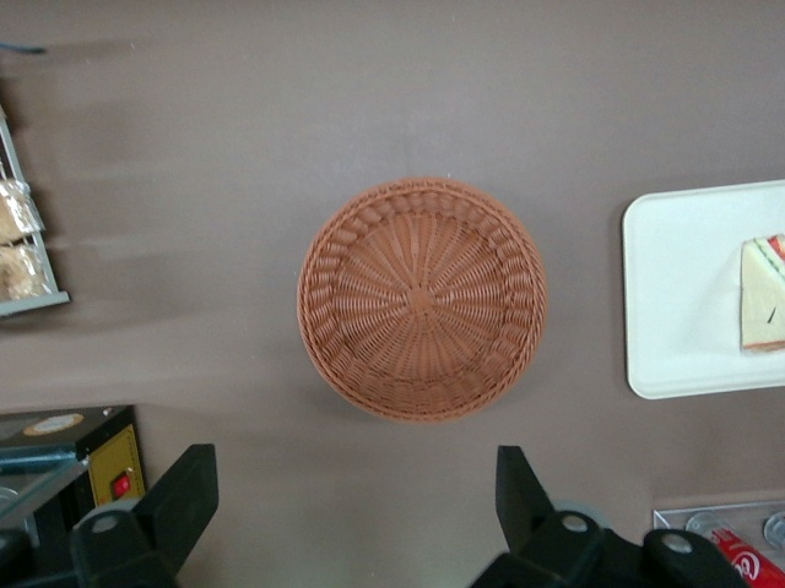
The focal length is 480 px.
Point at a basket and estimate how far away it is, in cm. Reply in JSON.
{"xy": [421, 298], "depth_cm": 59.8}
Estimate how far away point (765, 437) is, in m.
0.639
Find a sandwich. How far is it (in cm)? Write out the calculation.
Location: (763, 294)
Edge pixels: (762, 237), (762, 352)
Size in the image = 352 − 237 = 115 px
Real size ≈ 14.9 cm
Depth = focal length × real size ÷ size in the image = 480 × 14.9 ÷ 115 = 62.2 cm
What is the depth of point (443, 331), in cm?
60.5
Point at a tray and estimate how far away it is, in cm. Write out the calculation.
Location: (681, 294)
Edge pixels: (703, 189), (709, 392)
Size in the image = √((709 − 703)² + (392 − 189)²) = 203 px
Real size ≈ 26.5 cm
Depth = focal length × real size ÷ size in the image = 480 × 26.5 ÷ 203 = 62.7 cm
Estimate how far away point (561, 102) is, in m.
0.576
